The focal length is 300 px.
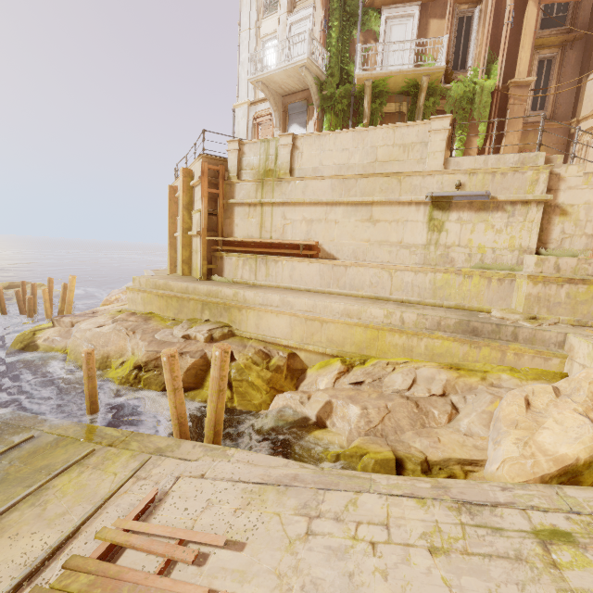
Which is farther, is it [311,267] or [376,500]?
[311,267]

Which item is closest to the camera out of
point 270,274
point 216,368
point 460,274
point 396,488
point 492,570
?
point 492,570

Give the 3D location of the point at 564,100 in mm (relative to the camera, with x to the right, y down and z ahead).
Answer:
(12489, -9124, 13805)

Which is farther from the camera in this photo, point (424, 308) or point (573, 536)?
point (424, 308)

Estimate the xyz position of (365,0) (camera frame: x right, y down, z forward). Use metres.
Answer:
(3.24, -13.89, 13.91)

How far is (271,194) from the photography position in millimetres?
11508

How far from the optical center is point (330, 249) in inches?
422

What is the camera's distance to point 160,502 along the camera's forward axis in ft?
15.4

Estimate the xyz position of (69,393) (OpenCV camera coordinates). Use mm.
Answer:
(-7138, 3039, 9305)

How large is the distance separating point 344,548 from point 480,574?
58.2 inches

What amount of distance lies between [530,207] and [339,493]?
8882 millimetres

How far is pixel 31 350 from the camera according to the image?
11.1 m

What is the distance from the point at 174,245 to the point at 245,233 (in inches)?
273

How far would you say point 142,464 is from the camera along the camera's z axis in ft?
18.1

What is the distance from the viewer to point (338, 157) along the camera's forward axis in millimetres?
10398

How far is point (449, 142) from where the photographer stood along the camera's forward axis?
45.4ft

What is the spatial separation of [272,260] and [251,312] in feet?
8.40

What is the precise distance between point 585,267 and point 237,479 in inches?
376

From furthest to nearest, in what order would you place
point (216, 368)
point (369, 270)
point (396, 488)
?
point (369, 270)
point (216, 368)
point (396, 488)

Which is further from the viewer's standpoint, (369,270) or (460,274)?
(369,270)

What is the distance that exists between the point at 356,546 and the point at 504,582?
1550mm

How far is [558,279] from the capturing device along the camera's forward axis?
7586mm

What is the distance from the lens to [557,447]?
4.68 metres
